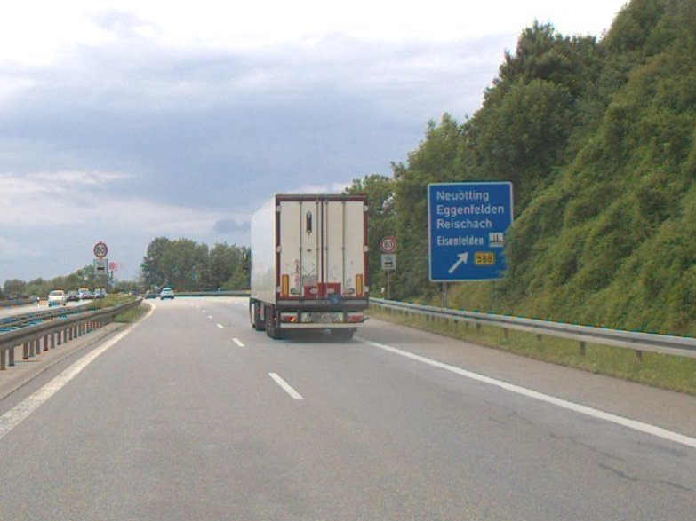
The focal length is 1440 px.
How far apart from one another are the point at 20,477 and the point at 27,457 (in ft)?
4.73

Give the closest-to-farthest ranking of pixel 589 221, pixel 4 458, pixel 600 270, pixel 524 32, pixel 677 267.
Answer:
pixel 4 458
pixel 677 267
pixel 600 270
pixel 589 221
pixel 524 32

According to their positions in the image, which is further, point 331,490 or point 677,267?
point 677,267

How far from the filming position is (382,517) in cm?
971

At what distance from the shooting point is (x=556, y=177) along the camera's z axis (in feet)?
199

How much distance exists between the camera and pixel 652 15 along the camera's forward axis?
7296 centimetres

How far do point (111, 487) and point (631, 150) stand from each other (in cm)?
4298

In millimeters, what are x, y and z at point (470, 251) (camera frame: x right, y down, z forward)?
(4951, -345, 59215)

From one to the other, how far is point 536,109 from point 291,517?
175 feet

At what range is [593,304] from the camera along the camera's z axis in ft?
144

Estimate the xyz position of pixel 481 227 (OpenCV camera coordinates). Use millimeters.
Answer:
(5379, -1284, 59285)

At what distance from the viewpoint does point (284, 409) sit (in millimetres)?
18355

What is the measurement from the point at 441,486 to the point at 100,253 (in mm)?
61075

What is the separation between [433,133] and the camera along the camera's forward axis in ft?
262

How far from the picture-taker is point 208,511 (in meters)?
9.86

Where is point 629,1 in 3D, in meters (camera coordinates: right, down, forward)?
(13.80, -12.19, 72.75)

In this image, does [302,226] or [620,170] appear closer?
[302,226]

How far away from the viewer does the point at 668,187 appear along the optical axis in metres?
43.8

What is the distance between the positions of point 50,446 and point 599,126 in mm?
42621

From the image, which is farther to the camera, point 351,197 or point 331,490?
point 351,197

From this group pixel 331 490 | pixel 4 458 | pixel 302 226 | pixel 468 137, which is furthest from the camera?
pixel 468 137

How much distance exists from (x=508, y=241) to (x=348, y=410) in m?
41.9

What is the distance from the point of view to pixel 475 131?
71.9m
